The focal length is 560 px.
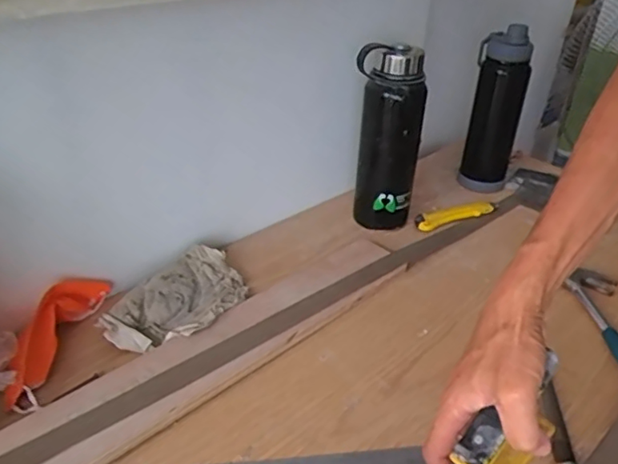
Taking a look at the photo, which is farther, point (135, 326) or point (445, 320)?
point (445, 320)

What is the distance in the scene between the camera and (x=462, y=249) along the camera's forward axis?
2.682ft

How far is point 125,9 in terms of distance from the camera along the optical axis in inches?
20.38

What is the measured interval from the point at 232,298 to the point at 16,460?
270 mm

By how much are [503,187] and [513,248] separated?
0.656 feet

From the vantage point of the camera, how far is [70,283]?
63.5 centimetres

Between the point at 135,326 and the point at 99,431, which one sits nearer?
the point at 99,431

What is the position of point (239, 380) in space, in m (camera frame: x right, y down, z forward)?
(-0.072, 0.155, 0.579)

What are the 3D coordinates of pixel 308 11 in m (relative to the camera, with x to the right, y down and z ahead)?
(-0.001, -0.285, 0.718)

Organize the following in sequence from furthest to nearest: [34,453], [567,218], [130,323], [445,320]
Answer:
1. [445,320]
2. [130,323]
3. [34,453]
4. [567,218]

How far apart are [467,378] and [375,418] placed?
0.618 feet

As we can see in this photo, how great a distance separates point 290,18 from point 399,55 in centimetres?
15.4

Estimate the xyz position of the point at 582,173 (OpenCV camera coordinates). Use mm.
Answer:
(195, -42, 397)

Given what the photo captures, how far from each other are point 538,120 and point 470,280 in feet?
3.219

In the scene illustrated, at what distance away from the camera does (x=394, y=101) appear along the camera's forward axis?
74.6cm

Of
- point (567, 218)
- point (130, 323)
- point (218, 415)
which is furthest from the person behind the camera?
point (130, 323)

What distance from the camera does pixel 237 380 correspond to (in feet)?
1.893

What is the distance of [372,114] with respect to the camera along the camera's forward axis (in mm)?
775

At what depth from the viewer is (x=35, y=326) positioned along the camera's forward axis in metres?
0.586

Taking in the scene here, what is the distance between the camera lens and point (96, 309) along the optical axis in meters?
0.669

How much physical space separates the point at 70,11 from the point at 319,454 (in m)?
0.454

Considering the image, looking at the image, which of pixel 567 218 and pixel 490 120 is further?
pixel 490 120

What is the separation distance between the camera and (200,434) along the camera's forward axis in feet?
1.729
